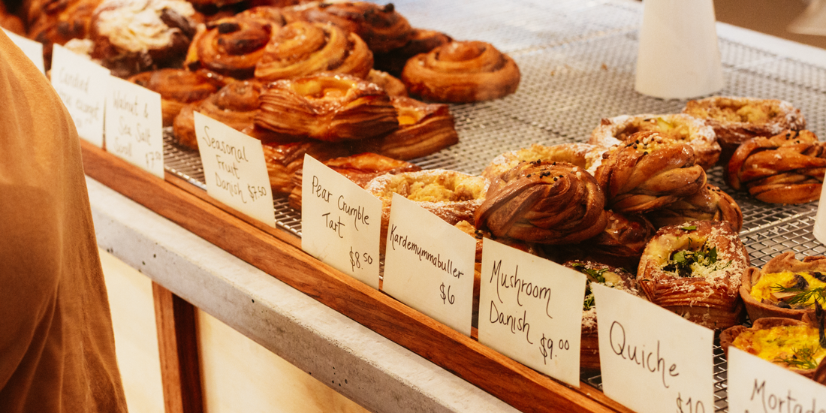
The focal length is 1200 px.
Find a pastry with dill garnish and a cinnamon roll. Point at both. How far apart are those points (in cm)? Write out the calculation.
Pastry with dill garnish: at (695, 272), depth: about 87.5 cm
Cinnamon roll: at (544, 204), depth: about 84.1 cm
Gap across the image: about 12.5 cm
Depth gap = 87.5 - 84.1 = 3.4 cm
Straight-line distance = sqrt(gap across the image^2 + depth gap^2) = sqrt(12.5^2 + 3.4^2) = 13.0 cm
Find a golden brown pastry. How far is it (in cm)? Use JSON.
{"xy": [327, 108], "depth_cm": 112.8}
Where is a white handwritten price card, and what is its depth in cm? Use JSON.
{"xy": [532, 311], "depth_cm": 81.1}
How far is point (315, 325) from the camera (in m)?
0.93
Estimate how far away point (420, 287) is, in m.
0.89
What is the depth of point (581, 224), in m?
0.86
